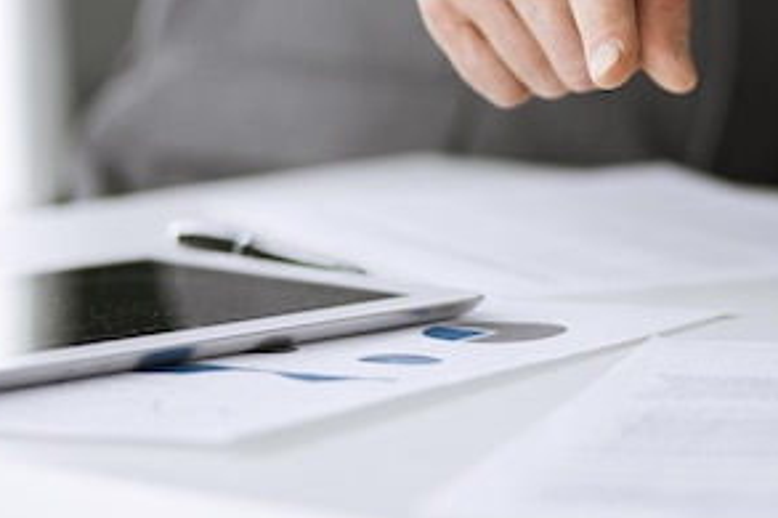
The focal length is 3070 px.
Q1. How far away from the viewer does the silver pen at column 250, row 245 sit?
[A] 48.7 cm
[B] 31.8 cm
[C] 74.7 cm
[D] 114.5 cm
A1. [D] 114.5 cm

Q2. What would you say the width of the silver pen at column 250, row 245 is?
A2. 0.9 cm

